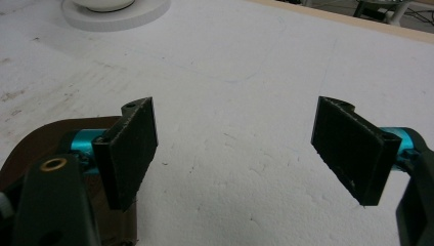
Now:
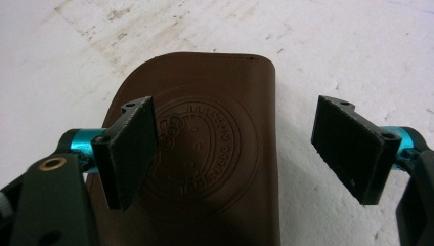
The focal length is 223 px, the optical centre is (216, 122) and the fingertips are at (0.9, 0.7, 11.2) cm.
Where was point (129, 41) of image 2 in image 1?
[23, 116]
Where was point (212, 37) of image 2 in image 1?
[96, 107]
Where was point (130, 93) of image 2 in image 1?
[25, 152]
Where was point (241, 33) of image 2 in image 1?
[117, 102]
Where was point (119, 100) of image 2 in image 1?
[12, 159]
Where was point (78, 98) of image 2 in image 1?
out of view
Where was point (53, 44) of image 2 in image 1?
out of view
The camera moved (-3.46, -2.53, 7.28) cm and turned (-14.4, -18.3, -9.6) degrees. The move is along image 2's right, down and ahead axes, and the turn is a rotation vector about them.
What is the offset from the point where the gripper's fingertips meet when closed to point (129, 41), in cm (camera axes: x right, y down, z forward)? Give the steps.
Match in image 1: (23, 116)
Lens distortion: small
With the camera's turn undone = (23, 116) rotated by (14.4, 18.3, 9.6) degrees = (124, 42)
Parallax in x = 124 - 129 = -5 px, too small to triangulate
Depth by eye ≈ 17.7 cm
Right of the camera = (x - centre x) · depth / focal length = (129 - 216) · 17.7 / 223 = -6.9 cm
Down from the camera = (y - centre y) · depth / focal length = (41 - 122) · 17.7 / 223 = -6.4 cm
From the fingertips = (right, down, depth) - fingertips = (-6.9, -6.4, 17.7) - (0.9, 0.7, 11.2) = (-7.8, -7.1, 6.5) cm
Would closing now pinch that exact spot? no
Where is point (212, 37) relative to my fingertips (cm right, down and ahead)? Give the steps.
Match in image 1: (96, 107)
Lens distortion: small
With the camera's turn undone = (96, 107) rotated by (14.4, 18.3, 9.6) degrees = (181, 40)
Parallax in x = 181 - 212 = -31 px
Pixels from centre = 181 - 216 = -35 px
Depth = (focal length · move right - pixels from centre · move ahead) / parallax = (223 · (-3.46) - (-35) · 7.28) / (-31) = (-771.58 - (-254.8)) / (-31) = -516.78 / (-31) = 16.7 cm
Right of the camera = (x - centre x) · depth / focal length = (212 - 216) · 16.7 / 223 = -0.3 cm
Down from the camera = (y - centre y) · depth / focal length = (37 - 122) · 16.7 / 223 = -6.4 cm
From the fingertips = (right, down, depth) - fingertips = (-0.3, -6.4, 16.7) - (0.9, 0.7, 11.2) = (-1.2, -7.1, 5.5) cm
Would closing now pinch that exact spot? no
